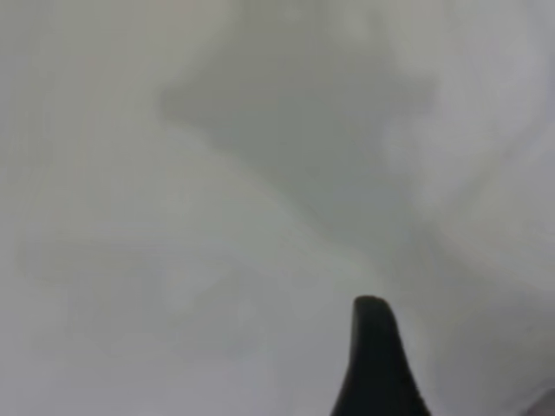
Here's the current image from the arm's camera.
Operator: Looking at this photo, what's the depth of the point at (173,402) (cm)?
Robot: Somewhere near 41.8 cm.
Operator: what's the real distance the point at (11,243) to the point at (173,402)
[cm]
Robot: I get 17.2 cm.
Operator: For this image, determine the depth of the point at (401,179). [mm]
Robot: It's about 338 mm away.
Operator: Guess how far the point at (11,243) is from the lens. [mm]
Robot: It's about 345 mm away.
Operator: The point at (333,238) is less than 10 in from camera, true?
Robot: no
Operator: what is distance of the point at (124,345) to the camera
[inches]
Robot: 15.3 in.
